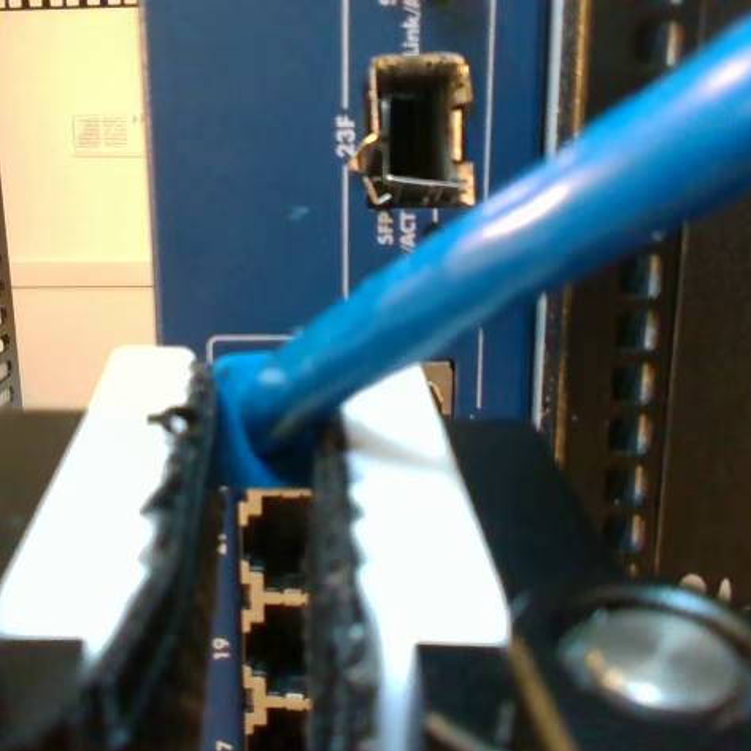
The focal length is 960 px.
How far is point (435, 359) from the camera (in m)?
0.118
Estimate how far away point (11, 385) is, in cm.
53.5
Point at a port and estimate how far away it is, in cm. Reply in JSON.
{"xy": [412, 165], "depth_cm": 11.0}
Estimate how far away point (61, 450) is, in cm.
8.7
